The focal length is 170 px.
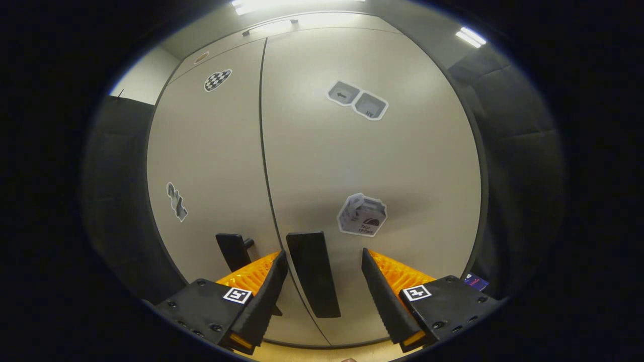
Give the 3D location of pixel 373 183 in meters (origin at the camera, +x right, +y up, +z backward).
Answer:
(0.046, 0.001, -0.144)

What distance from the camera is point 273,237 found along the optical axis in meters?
0.155

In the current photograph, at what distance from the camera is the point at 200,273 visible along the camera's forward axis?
0.562 feet

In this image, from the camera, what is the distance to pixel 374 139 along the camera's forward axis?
0.462 feet

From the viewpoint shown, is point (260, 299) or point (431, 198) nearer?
point (260, 299)

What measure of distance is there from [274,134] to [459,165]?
0.206 meters

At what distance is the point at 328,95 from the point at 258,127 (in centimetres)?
8.0

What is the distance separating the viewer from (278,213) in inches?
5.98

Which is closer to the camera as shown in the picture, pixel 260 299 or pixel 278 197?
pixel 260 299

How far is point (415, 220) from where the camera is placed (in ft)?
0.473

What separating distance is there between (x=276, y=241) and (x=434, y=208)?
0.172 m

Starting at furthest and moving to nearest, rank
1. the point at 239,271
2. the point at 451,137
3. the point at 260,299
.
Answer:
1. the point at 451,137
2. the point at 239,271
3. the point at 260,299

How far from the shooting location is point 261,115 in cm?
14.6

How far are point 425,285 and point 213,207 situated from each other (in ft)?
0.706

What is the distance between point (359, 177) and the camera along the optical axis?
14.4 cm

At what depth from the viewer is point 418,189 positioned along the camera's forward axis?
14.2 centimetres

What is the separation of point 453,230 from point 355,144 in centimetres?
16.5

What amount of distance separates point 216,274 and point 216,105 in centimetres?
26.9

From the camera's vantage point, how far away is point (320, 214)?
5.88 inches

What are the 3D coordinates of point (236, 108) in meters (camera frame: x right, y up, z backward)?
(-0.099, 0.100, -0.147)

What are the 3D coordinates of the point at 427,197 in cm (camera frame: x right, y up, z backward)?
(10.8, -1.5, -14.2)

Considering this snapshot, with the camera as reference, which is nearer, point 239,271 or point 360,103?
point 239,271

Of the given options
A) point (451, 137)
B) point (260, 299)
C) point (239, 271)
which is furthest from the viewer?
point (451, 137)
